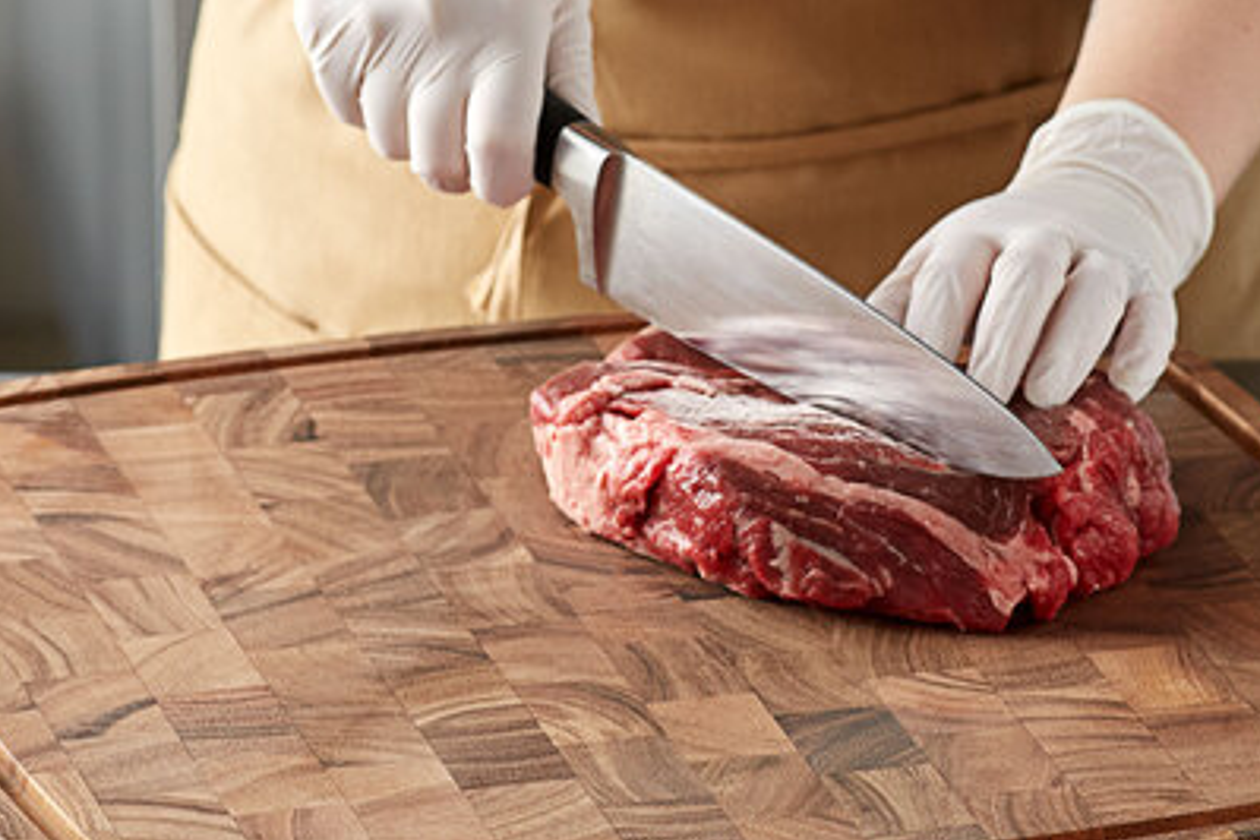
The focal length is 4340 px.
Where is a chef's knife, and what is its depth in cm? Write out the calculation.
Position in the image: (765, 307)
Edge pixels: (538, 156), (1037, 478)
Size in pixels = √((1037 - 538)² + (478 - 156)²) = 594 px
Physical size ≈ 20.2 cm
Depth = focal length × physical size / size in pixels = 4340 × 20.2 / 594 = 147.6 cm
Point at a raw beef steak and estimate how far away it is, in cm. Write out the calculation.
Position in the image: (847, 494)
Edge pixels: (538, 443), (1170, 538)
Size in pixels = √((1170 - 538)² + (538 - 443)²) = 639 px
Physical size ≈ 21.1 cm
Depth = focal length × physical size / size in pixels = 4340 × 21.1 / 639 = 143.3 cm
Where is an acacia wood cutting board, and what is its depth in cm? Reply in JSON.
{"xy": [601, 740], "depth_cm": 132.3}
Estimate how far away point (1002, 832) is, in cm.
127.5
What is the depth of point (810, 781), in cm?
130.3
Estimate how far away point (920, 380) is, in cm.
144.3
